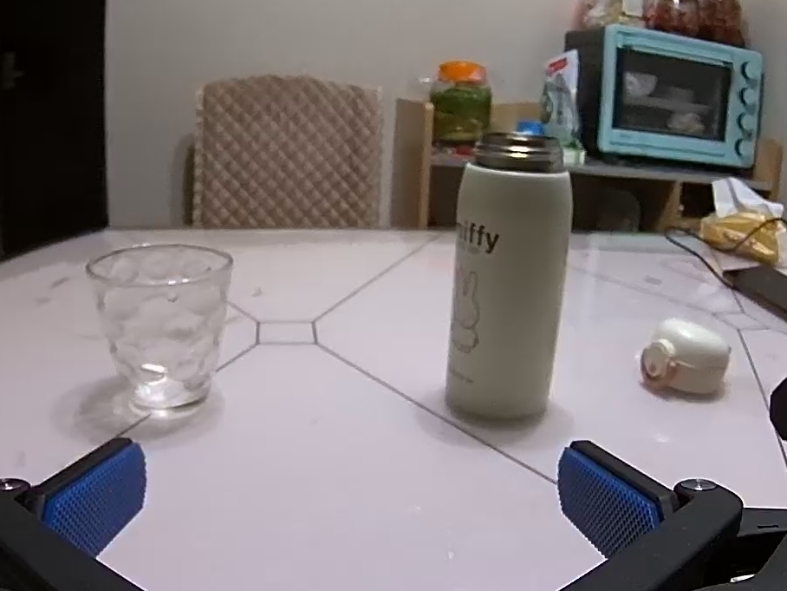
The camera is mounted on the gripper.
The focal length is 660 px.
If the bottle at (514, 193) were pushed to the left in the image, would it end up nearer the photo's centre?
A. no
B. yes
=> B
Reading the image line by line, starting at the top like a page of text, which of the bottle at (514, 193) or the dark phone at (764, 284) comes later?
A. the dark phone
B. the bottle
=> A
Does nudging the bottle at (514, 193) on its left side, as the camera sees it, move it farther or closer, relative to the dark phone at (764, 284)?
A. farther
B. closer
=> B
